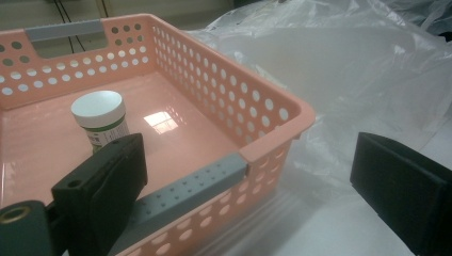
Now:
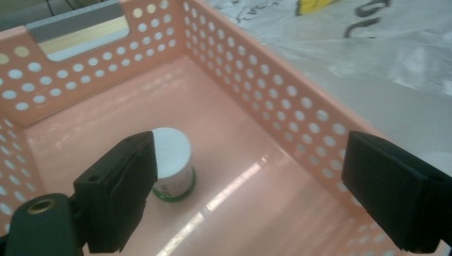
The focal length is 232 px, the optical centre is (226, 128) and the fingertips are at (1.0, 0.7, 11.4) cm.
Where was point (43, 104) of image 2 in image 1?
[25, 92]
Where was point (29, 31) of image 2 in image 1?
[25, 32]
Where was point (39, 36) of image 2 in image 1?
[33, 37]
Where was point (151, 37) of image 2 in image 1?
[126, 52]
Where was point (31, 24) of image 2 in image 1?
[29, 28]
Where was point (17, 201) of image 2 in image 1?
out of view
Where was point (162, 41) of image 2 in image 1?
[136, 56]
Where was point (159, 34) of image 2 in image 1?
[133, 50]
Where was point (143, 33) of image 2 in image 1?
[119, 47]
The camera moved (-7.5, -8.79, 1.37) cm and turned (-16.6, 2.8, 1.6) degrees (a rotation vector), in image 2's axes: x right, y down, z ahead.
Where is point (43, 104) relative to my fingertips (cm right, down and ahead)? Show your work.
Same point in image 1: (25, 92)
Lens distortion: small
Without the rotation = (25, 92) rotated by (16.6, -2.8, -1.6) degrees = (-18, 21)
Disparity in y = 21 - 104 = -83 px
Pixels from centre = 21 - 128 = -107 px
Depth = (focal length * move down - pixels from centre * move ahead) / disparity = (232 * (-8.79) - (-107) * 1.37) / (-83) = (-2039.28 - (-146.59)) / (-83) = -1892.69 / (-83) = 22.8 cm
Right of the camera ~ -18.2 cm
Down from the camera ~ -2.4 cm
From the fingertips = (right, down, depth) - fingertips = (-18.2, -2.4, 22.8) - (1.0, 0.7, 11.4) = (-19.2, -3.1, 11.4) cm
Would the fingertips close on that exact spot? no
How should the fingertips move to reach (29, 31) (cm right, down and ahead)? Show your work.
Same point in image 1: (25, 32)
Lens distortion: small
Without the rotation = (25, 32) rotated by (16.6, -2.8, -1.6) degrees = (-42, -61)
Disparity in y = -61 - 31 = -92 px
Pixels from centre = -61 - 128 = -189 px
Depth = (focal length * move down - pixels from centre * move ahead) / disparity = (232 * (-8.79) - (-189) * 1.37) / (-92) = (-2039.28 - (-258.93)) / (-92) = -1780.35 / (-92) = 19.4 cm
Right of the camera = (x - centre x) * depth / focal length = (29 - 226) * 19.4 / 232 = -16.5 cm
Down from the camera = (y - centre y) * depth / focal length = (31 - 128) * 19.4 / 232 = -8.1 cm
From the fingertips = (right, down, depth) - fingertips = (-16.5, -8.1, 19.4) - (1.0, 0.7, 11.4) = (-17.5, -8.8, 8.0) cm
Would the fingertips close on that exact spot? no
